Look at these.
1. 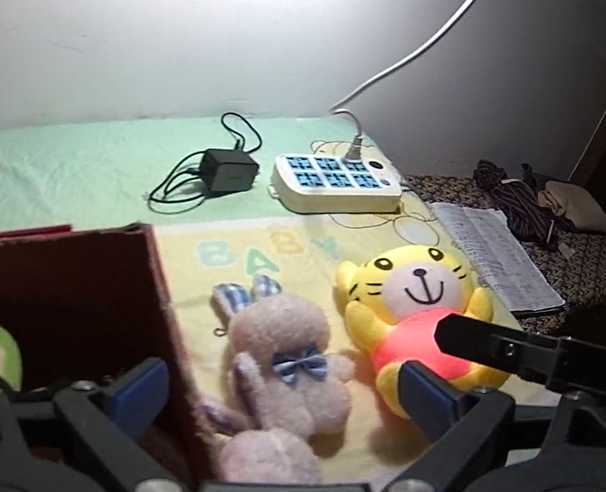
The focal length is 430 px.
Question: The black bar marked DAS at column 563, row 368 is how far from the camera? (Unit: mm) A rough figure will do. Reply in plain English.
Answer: I'd say 116 millimeters.

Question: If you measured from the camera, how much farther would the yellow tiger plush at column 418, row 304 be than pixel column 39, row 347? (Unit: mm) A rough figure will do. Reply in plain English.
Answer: The yellow tiger plush at column 418, row 304 sits 83 millimeters further back.

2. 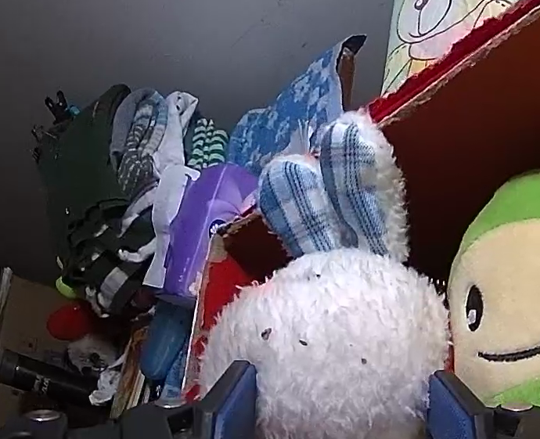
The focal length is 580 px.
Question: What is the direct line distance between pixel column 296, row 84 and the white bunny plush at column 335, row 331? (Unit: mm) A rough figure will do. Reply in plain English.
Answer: It's about 588 millimeters.

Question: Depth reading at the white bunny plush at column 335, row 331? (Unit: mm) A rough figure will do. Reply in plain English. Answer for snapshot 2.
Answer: 148 millimeters.

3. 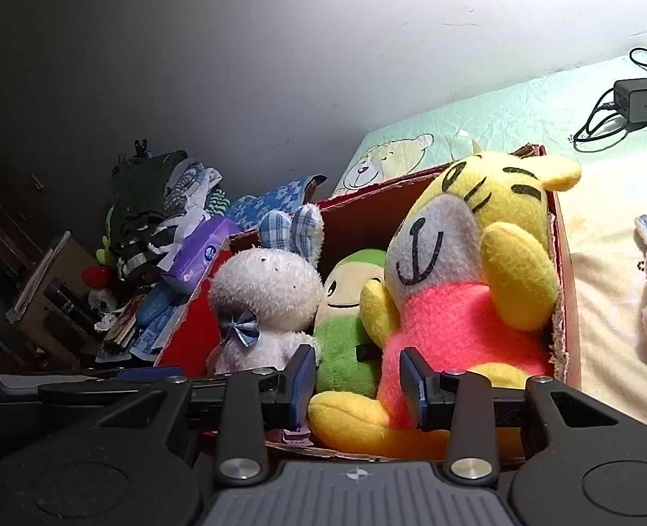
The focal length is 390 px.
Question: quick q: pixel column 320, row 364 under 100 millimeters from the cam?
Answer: No

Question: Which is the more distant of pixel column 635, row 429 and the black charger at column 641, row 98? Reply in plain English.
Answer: Probably the black charger at column 641, row 98.

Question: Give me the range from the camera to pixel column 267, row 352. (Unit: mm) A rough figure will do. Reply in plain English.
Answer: Depth: 249 millimeters.

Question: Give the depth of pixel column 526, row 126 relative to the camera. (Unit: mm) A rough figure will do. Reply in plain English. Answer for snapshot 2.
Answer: Maybe 189 millimeters.

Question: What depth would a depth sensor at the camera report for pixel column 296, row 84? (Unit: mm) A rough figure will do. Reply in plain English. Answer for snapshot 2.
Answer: 703 millimeters from the camera.

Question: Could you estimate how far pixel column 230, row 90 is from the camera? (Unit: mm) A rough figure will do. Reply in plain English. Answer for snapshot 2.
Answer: Around 881 millimeters.

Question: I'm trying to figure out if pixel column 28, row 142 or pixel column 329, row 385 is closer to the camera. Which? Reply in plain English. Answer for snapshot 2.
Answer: I'd say pixel column 329, row 385.

